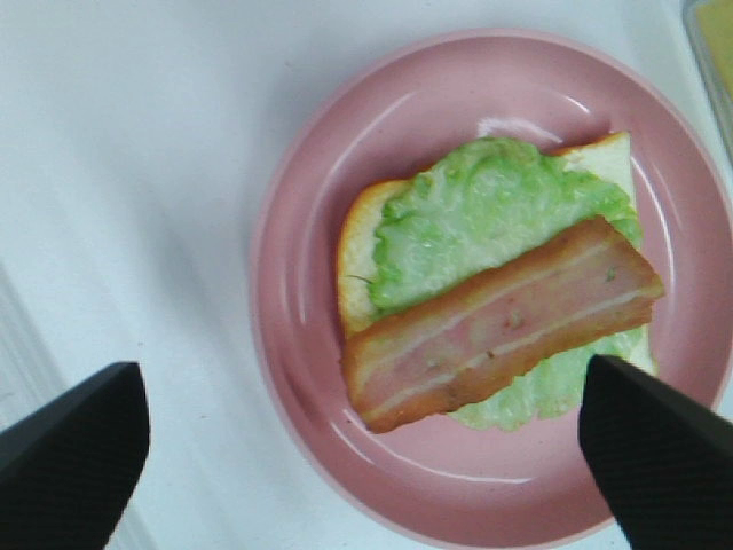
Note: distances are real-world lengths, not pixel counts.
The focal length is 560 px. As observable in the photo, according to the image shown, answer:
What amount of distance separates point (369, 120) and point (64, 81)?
0.121m

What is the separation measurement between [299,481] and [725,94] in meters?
0.263

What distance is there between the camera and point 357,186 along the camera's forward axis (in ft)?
0.781

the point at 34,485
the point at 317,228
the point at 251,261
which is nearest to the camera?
the point at 34,485

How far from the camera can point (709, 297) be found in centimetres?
25.3

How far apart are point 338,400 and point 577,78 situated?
0.552ft

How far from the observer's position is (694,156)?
0.239m

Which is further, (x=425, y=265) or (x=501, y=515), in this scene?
(x=501, y=515)

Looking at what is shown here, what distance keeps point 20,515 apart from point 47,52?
0.199m

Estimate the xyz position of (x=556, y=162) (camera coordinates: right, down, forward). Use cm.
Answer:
(7.9, -3.6, 23.3)

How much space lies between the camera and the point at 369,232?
224 millimetres

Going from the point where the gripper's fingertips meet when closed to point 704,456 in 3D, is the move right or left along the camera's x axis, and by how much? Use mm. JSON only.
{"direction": "right", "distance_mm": 50}

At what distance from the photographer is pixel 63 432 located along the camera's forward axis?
0.292 ft

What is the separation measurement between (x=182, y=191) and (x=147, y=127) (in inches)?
1.14

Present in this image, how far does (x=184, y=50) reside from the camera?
0.231 meters

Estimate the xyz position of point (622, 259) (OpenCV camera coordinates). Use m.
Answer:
(0.100, 0.004, 0.221)

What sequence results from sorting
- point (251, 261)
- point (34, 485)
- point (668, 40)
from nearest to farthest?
point (34, 485) < point (251, 261) < point (668, 40)

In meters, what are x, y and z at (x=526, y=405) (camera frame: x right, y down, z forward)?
(0.066, 0.063, 0.231)

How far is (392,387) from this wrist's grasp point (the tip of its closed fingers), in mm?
101

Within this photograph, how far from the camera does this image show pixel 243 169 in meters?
0.238

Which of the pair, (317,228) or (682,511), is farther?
(317,228)

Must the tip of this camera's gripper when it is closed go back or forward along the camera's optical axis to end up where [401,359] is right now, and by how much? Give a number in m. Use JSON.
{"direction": "forward", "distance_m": 0.098}

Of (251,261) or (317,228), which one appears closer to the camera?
(251,261)

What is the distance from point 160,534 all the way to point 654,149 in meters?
0.268

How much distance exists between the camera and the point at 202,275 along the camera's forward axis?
238 millimetres

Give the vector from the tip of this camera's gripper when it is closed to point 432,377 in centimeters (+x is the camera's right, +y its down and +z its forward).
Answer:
(2.6, 1.8, 9.8)

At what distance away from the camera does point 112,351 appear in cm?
23.4
